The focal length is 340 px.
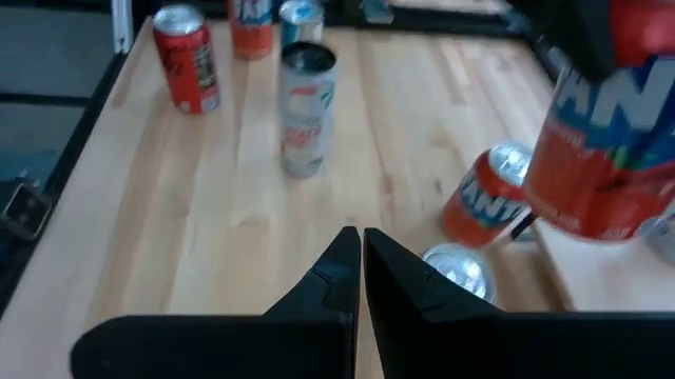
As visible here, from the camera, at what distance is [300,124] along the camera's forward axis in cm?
35.9

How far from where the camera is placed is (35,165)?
397 mm

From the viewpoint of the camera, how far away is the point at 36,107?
1.68m

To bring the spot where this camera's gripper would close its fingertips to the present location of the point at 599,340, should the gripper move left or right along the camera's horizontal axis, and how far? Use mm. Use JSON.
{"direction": "right", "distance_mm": 16}

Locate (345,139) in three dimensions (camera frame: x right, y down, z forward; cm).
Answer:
(1.4, -6.6, 48.0)

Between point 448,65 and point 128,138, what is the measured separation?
20.81 inches

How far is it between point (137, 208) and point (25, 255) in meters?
0.10

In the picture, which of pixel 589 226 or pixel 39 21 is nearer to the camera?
pixel 589 226

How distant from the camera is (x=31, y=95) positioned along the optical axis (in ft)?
5.64

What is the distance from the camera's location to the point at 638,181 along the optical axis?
0.485ft

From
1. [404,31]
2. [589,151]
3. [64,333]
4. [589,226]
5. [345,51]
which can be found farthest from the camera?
[404,31]

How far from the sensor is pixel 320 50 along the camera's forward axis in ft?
1.10

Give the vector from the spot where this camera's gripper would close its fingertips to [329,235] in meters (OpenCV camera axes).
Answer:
(-0.017, 0.037, 0.280)

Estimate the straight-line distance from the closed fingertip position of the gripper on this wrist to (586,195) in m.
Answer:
0.12

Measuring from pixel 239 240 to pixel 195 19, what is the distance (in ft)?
0.87

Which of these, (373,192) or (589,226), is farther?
(373,192)

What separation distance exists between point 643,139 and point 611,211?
41 mm

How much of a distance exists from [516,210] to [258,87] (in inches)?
15.45

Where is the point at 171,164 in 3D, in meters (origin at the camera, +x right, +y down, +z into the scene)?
(-0.202, -0.027, 0.421)

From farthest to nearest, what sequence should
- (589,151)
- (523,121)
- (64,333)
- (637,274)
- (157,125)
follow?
(523,121) > (157,125) > (637,274) > (64,333) > (589,151)

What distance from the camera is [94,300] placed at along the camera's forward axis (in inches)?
12.57

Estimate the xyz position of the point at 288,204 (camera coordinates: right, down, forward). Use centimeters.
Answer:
(-5.6, 2.1, 40.7)

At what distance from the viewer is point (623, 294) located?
33.6 centimetres

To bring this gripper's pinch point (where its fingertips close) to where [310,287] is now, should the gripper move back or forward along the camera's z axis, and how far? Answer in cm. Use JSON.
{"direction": "back", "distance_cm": 4.3}

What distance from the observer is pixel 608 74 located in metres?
0.13

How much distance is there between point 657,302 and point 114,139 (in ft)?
2.08

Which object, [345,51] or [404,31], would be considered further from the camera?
[404,31]
